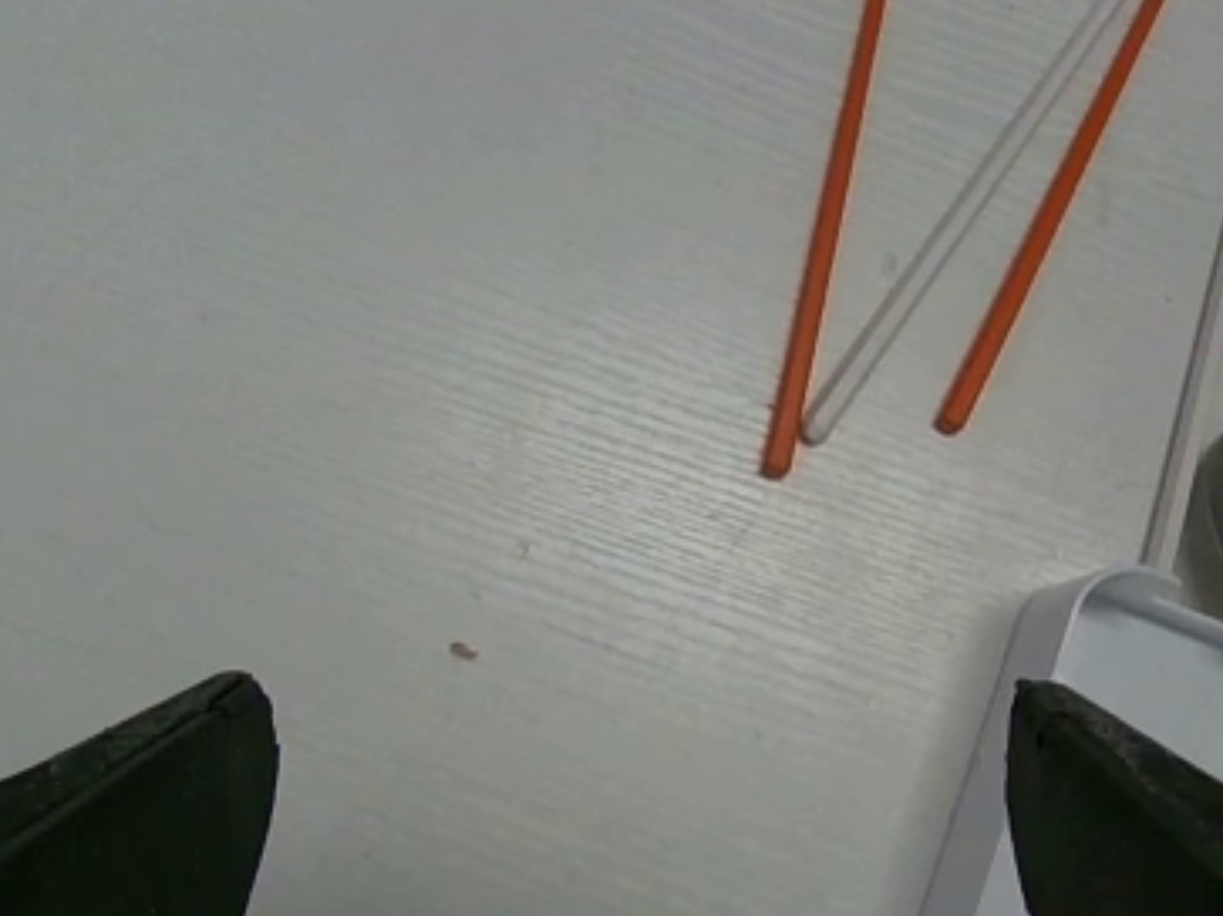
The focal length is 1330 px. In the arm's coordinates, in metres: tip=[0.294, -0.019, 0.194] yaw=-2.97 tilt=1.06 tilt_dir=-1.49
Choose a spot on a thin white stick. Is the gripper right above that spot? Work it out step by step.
Thin white stick: pixel (945, 240)
Where the gripper would land: (548, 747)
Offset right in the picture ≈ 0.104 m
Offset up in the picture ≈ 0.136 m
Picture right, in the arm's axes = (cos(yaw), sin(yaw)) = (cos(-2.97), sin(-2.97)) = (-0.985, -0.171)
Picture up, in the arm's axes = (-sin(yaw), cos(yaw)) = (0.171, -0.985)
Move = offset right * picture right + offset up * picture up = 0.104 * (-0.985, -0.171) + 0.136 * (0.171, -0.985) = (-0.079, -0.152) m
Goal = tip + move = (0.294, -0.019) + (-0.079, -0.152) = (0.215, -0.171) m
Distance to move = sqrt((-0.079)^2 + (-0.152)^2) = 0.171 m
Lined up (within 0.02 m)? 0.171 >= 0.02, so no
